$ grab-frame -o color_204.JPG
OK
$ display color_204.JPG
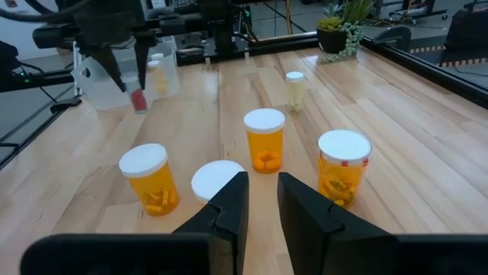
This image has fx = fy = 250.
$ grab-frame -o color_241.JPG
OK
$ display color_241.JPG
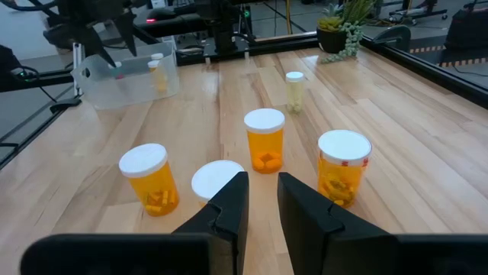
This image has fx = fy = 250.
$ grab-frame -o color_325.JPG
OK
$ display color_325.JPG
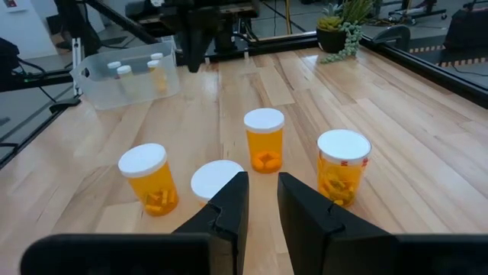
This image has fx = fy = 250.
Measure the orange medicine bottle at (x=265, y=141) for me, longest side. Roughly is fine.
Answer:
Best guess, 0.08 m.
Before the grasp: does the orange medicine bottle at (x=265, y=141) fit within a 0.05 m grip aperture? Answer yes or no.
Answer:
Yes.
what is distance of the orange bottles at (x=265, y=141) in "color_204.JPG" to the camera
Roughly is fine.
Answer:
The camera is 0.27 m from the orange bottles at (x=265, y=141) in "color_204.JPG".
